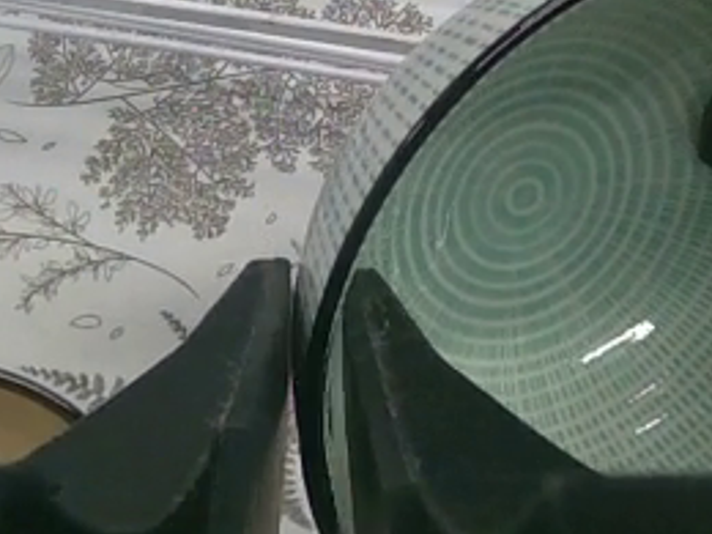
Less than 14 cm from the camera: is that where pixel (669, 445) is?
No
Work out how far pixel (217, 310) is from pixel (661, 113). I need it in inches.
3.3 in
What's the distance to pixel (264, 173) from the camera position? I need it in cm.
33.1 cm
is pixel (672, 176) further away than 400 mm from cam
No
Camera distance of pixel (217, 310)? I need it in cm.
12.3 cm
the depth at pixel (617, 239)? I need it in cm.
18.3 cm
